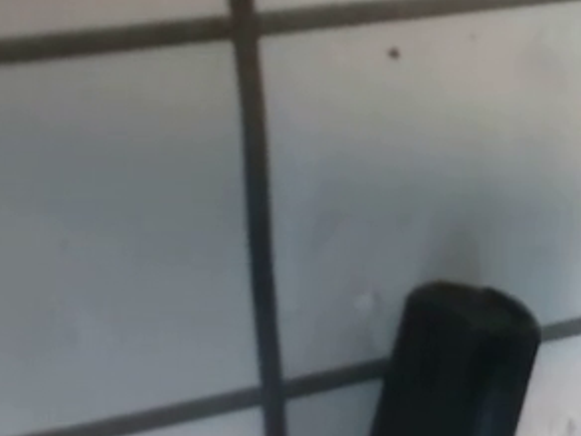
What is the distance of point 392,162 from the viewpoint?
11.6cm

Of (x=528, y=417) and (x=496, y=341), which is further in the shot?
(x=528, y=417)

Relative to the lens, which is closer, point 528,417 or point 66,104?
point 66,104

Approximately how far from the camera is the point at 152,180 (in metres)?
0.109

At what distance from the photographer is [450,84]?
11.5 cm

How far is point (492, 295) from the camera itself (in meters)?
0.118

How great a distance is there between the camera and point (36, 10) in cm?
10.1

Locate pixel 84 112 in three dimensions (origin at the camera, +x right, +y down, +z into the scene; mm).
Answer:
(-18, -9, 105)

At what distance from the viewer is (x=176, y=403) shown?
0.117m

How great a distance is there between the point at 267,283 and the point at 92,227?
0.058ft

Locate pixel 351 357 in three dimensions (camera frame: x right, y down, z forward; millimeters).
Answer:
(6, 14, 122)

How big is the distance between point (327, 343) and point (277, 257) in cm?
1.1

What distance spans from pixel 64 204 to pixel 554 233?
1.98 inches

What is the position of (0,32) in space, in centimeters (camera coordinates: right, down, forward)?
(-2.3, -1.5, 10.1)

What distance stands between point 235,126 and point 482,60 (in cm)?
2.5

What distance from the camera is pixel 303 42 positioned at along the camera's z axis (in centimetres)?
10.9

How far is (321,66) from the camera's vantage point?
110 millimetres

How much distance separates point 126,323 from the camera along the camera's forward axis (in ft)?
0.370
